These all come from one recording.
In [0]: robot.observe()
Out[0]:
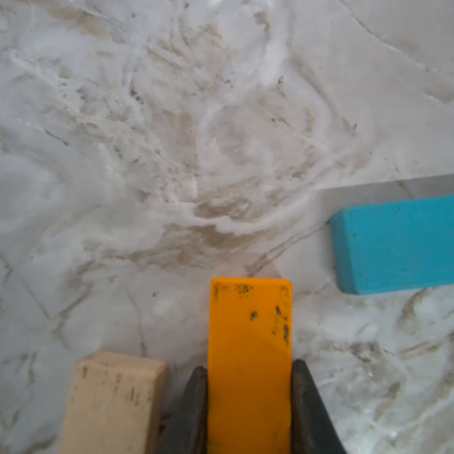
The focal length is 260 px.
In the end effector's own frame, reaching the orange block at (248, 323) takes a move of zero centimetres right, two centimetres up and zero centimetres forward.
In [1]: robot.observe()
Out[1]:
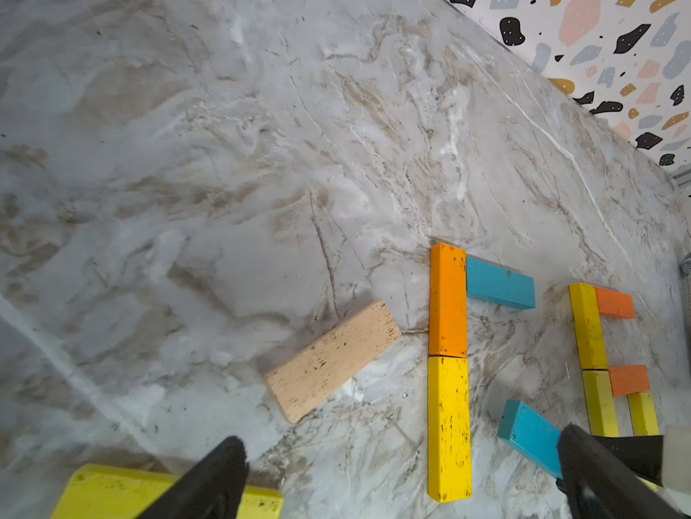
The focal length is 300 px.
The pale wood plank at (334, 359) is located ten centimetres from the end effector's fingertips.
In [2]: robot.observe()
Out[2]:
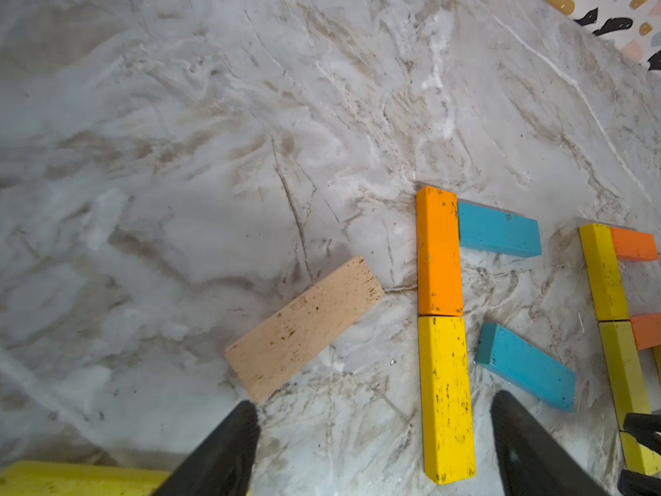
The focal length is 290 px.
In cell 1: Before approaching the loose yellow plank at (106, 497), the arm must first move twelve centimetres left and five centimetres down.
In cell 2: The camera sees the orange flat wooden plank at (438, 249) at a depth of twenty centimetres.
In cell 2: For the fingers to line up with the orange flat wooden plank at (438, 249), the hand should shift five centimetres right.
